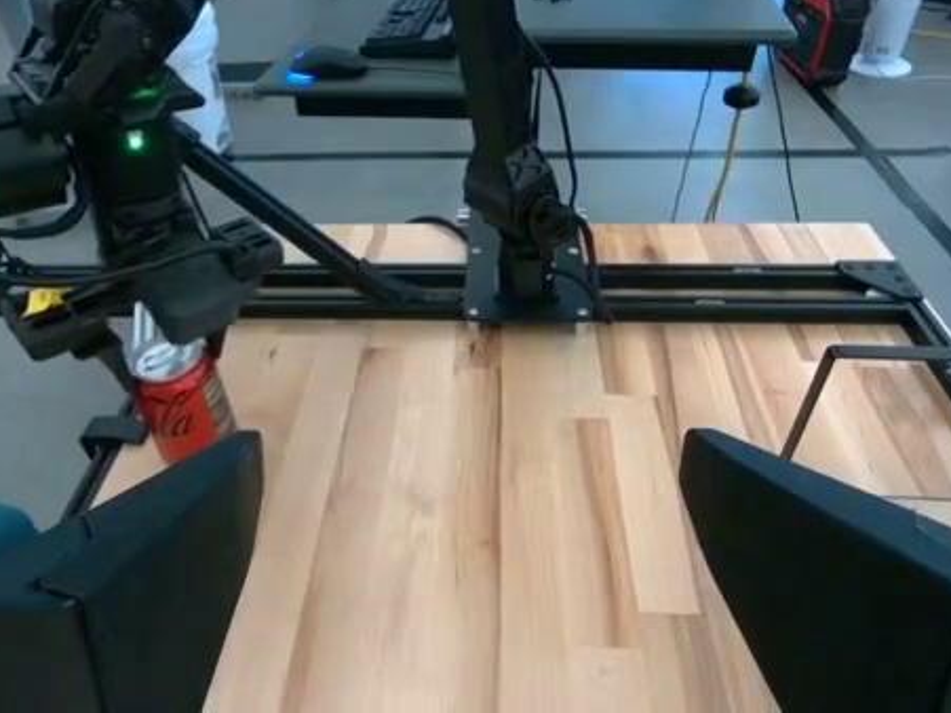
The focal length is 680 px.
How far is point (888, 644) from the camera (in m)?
0.07
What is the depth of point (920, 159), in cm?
258.1
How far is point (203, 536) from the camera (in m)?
0.08
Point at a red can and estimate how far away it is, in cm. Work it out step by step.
Position in the image: (180, 389)
Edges: (140, 409), (220, 382)
Apparent size = sqrt((220 - 140)^2 + (409 - 382)^2) = 84 px
Actual size ≈ 6.1 cm
Distance = focal length * actual size / apparent size = 680 * 6.1 / 84 = 49.4 cm
